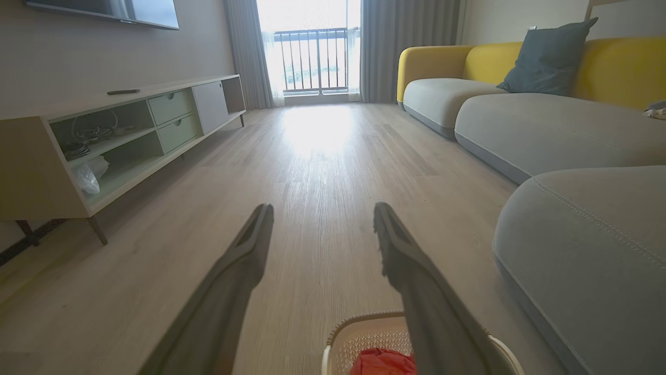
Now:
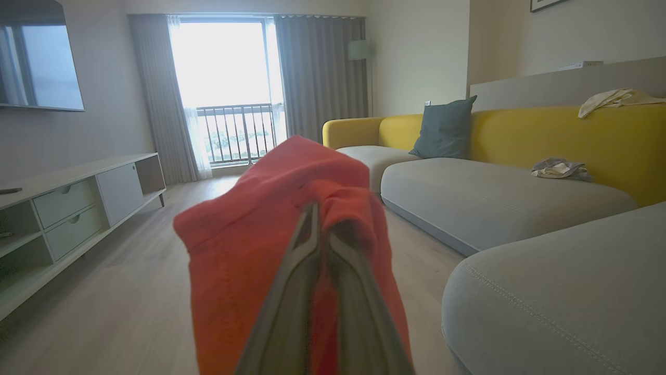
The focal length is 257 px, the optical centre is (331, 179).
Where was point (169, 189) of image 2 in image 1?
[248, 113]
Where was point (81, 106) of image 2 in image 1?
[176, 24]
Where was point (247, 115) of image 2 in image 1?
[322, 42]
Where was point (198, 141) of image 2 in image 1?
[273, 68]
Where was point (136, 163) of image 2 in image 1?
[222, 82]
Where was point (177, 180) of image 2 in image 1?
[254, 106]
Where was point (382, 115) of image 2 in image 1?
[472, 44]
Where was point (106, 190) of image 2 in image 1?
[201, 102]
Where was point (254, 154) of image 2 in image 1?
[324, 84]
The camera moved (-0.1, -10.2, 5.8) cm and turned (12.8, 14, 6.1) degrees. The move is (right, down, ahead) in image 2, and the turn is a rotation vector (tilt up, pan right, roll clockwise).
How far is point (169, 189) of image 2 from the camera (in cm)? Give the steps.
In image 1: (248, 113)
Lens distortion: small
Corrected for the turn = (248, 113) rotated by (-12.8, -14, -6.1) degrees = (170, 181)
Parallax in y = 181 − 189 = -8 px, too small to triangulate
Depth ≈ 287.8 cm
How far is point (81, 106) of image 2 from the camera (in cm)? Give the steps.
In image 1: (176, 24)
Lens distortion: too large to triangulate
Depth ≈ 167.0 cm
